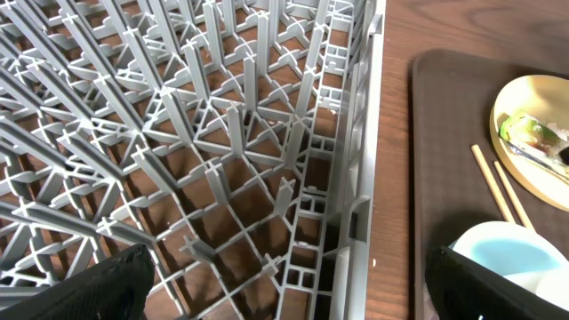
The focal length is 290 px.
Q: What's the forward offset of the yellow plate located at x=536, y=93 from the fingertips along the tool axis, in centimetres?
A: 29.4 cm.
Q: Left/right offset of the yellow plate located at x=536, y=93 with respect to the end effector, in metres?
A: Right by 0.318 m.
